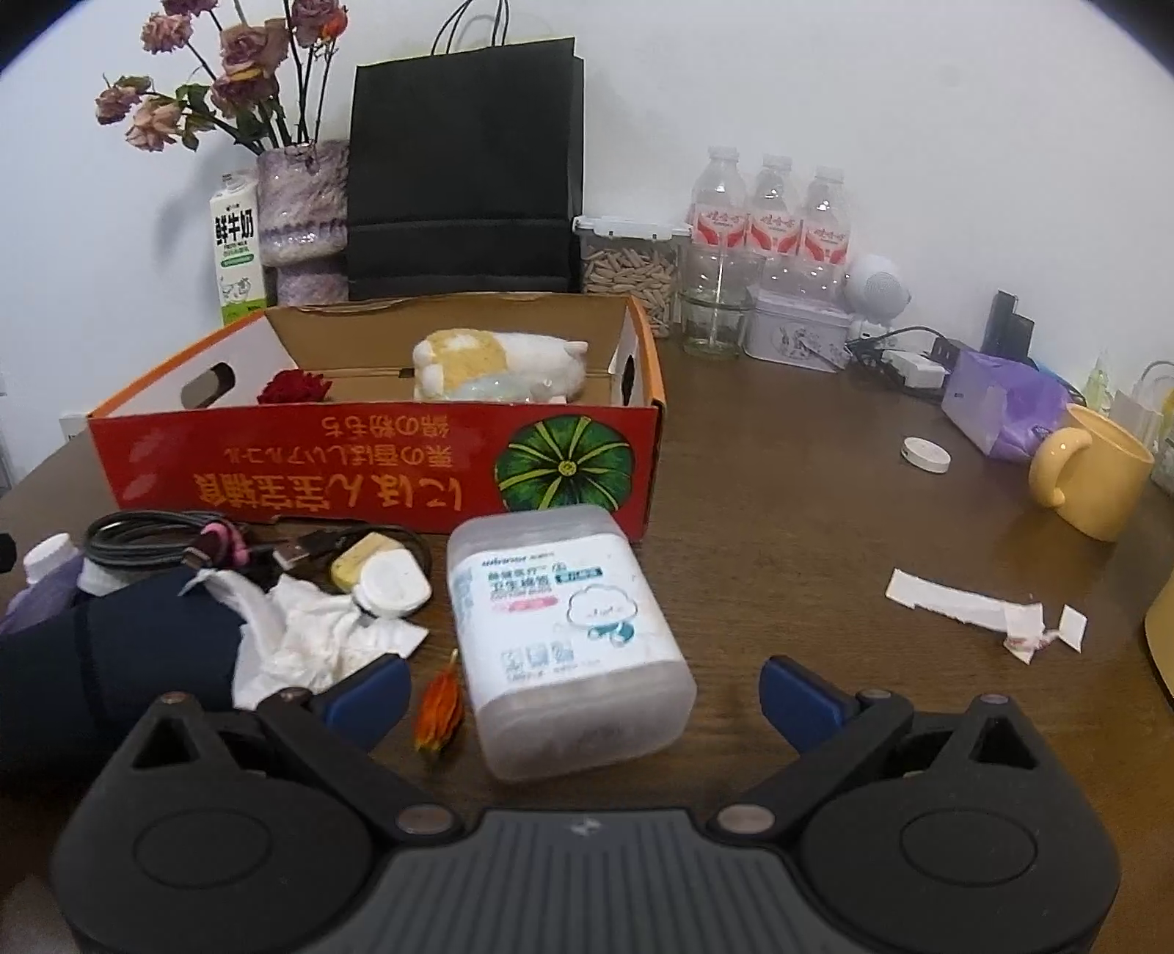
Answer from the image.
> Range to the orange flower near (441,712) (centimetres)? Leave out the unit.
16.5
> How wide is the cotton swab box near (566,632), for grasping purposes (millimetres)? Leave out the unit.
62
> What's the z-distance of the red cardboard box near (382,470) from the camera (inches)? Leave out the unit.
9.3
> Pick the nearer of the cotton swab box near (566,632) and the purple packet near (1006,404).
cotton swab box
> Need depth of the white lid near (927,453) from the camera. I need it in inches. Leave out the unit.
14.0
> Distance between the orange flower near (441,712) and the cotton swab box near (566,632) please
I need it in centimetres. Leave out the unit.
5.3
